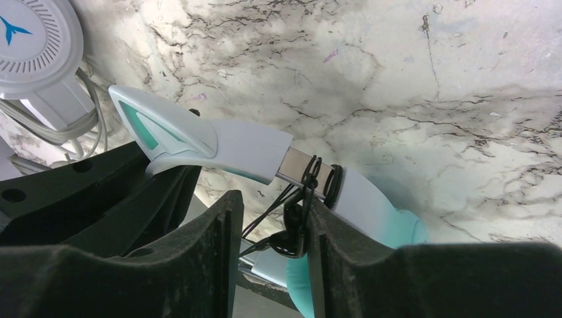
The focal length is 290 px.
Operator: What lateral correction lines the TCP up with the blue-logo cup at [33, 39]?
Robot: Left by 17.4 centimeters.
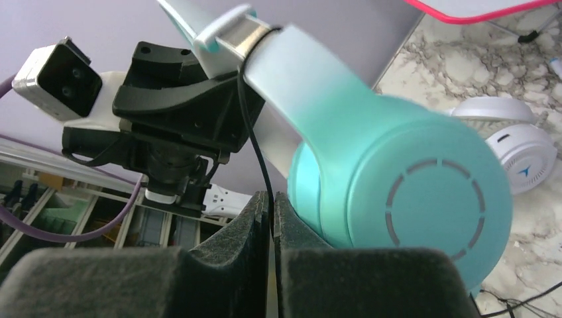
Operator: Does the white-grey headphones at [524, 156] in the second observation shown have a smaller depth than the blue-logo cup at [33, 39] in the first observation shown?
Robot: No.
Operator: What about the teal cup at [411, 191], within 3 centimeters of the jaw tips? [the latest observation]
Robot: No.
